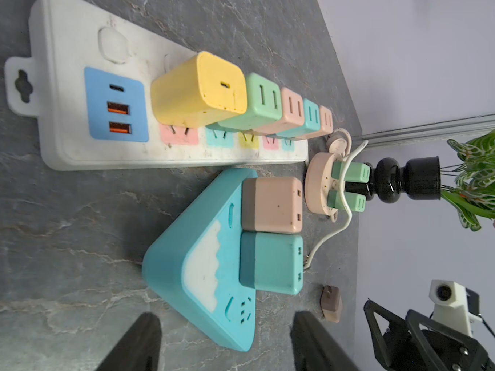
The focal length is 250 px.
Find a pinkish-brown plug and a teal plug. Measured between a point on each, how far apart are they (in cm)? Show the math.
Pinkish-brown plug: pixel (272, 205), depth ≈ 18.7 cm
Teal plug: pixel (272, 263), depth ≈ 18.3 cm
Gap across the image ≈ 4.0 cm
Depth gap = 18.7 - 18.3 = 0.4 cm
Distance = √(gap across the image² + depth gap²) = √(4.0² + 0.4²) = 4.0 cm
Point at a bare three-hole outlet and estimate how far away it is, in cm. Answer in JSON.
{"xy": [241, 309], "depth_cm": 19.6}
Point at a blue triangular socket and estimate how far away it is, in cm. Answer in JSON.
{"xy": [198, 266], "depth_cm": 14.4}
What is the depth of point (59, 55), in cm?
11.2
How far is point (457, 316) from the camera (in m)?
0.280
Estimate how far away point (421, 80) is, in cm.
63.2
